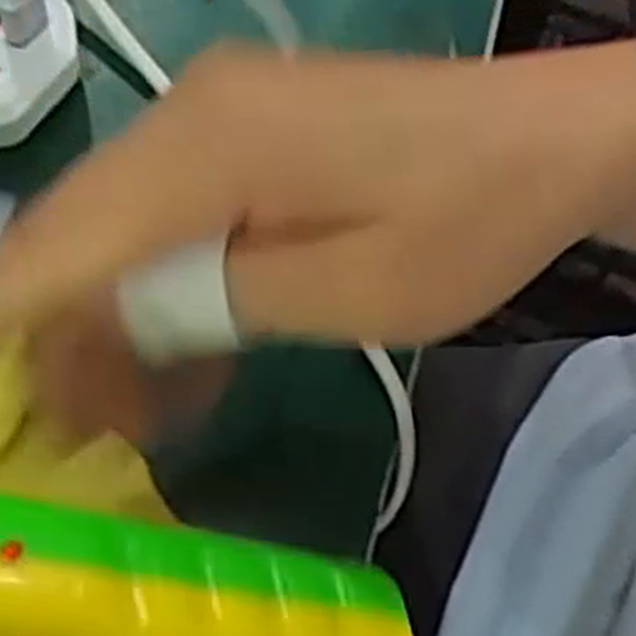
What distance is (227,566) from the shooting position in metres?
0.219

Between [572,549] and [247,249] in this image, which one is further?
[572,549]

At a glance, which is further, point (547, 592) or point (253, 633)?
point (547, 592)

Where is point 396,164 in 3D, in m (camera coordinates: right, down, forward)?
(0.014, -0.027, 0.205)

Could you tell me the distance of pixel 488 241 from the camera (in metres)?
0.217

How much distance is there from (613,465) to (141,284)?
23.7 cm

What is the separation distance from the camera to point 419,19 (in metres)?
0.423

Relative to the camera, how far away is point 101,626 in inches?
7.48

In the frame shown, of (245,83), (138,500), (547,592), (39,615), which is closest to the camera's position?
(39,615)

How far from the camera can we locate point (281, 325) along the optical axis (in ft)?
0.712

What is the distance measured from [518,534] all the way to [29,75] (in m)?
0.225

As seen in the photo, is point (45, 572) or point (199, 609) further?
point (199, 609)

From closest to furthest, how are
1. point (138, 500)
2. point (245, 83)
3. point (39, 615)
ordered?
point (39, 615)
point (245, 83)
point (138, 500)

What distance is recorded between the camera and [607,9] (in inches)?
18.93

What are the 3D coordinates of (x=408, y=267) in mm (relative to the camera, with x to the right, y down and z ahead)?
(16, -9, 211)

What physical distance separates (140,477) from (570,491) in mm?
175

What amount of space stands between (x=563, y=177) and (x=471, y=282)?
0.089 feet

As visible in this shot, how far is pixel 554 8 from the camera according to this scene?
482 millimetres

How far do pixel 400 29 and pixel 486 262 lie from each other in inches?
8.94

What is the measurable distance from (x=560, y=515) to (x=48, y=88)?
0.223 meters

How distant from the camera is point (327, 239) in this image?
0.683ft

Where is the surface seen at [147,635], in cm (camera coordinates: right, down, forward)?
(-2.9, 5.4, 19.6)

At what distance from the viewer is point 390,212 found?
0.205m
